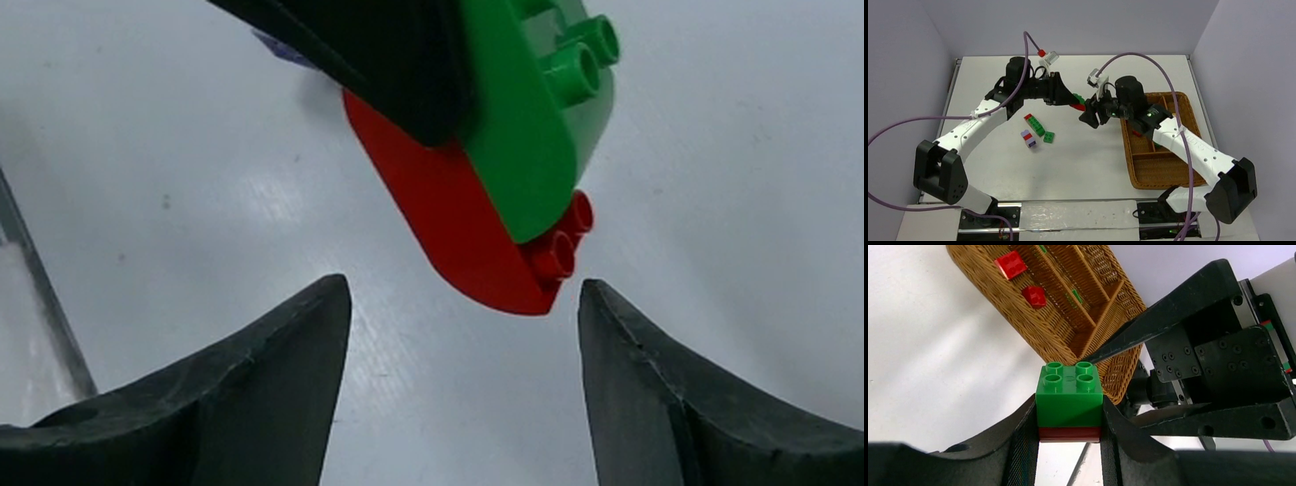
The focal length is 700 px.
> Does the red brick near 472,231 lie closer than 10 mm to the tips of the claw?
no
